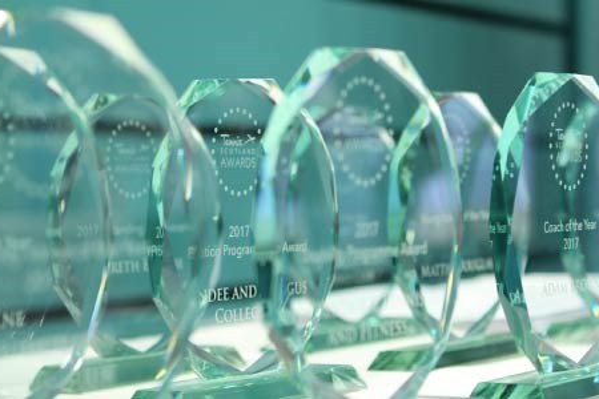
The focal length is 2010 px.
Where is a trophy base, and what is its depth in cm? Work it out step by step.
Pixel: (450, 353)
Opposite edges: (368, 367), (514, 343)
Span in the image = √((514 − 368)² + (367 − 343)²) = 148 px
Real span ≈ 9.9 cm
Distance from the camera = focal length × real span ÷ span in the image = 2010 × 9.9 ÷ 148 = 134.5 cm
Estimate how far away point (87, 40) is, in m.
0.999
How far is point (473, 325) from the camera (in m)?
1.371
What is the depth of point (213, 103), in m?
1.164
